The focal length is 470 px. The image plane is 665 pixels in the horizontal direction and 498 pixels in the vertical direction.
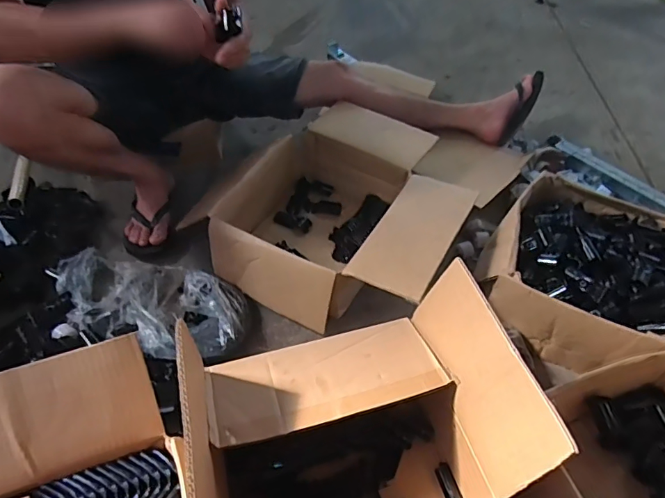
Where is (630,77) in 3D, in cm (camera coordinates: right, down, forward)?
(89.9, -51.7, 140.8)

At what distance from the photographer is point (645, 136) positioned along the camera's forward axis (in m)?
1.210

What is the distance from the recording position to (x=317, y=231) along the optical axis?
3.269 feet

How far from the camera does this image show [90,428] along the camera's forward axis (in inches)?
22.55

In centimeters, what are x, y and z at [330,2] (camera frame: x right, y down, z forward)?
(-0.9, -94.4, 178.7)

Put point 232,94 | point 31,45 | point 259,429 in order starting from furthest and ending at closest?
point 232,94
point 31,45
point 259,429

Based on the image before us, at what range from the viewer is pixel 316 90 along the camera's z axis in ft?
3.583

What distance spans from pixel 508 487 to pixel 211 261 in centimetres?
63.0

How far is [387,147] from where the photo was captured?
38.56 inches

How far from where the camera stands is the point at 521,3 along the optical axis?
1.806 m

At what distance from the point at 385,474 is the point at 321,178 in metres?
0.660

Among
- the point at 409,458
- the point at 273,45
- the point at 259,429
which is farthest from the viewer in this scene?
the point at 273,45

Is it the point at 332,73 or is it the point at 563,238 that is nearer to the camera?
the point at 563,238

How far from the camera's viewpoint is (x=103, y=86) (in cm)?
89.8

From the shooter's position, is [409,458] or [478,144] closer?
[409,458]

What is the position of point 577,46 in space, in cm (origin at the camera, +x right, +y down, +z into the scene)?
(80.7, -66.8, 153.7)

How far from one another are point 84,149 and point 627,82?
4.907ft

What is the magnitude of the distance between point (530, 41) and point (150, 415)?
1.614 metres

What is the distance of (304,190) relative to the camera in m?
1.088

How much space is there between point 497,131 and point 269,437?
2.888 ft

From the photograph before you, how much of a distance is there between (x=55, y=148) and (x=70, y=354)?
33.9cm

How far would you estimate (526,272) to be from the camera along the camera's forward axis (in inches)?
31.32

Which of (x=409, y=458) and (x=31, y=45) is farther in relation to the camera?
(x=31, y=45)
